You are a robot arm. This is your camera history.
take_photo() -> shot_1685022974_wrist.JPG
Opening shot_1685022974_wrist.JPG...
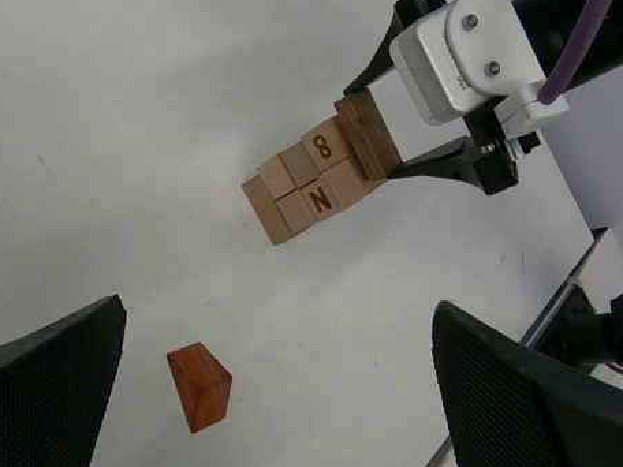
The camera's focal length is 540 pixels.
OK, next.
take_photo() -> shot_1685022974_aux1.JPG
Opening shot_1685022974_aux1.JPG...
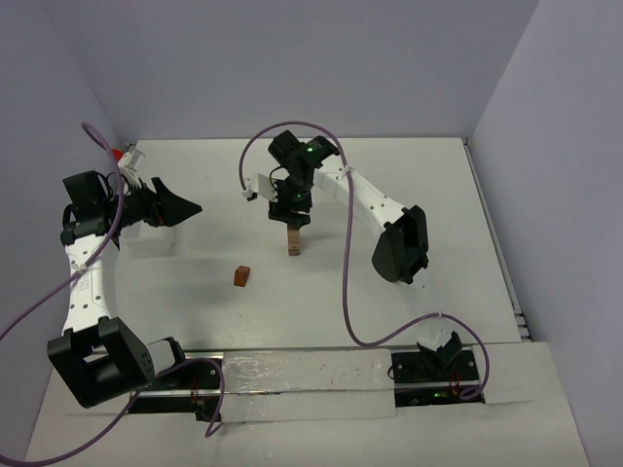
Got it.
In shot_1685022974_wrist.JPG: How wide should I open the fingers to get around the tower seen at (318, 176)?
~6.1 cm
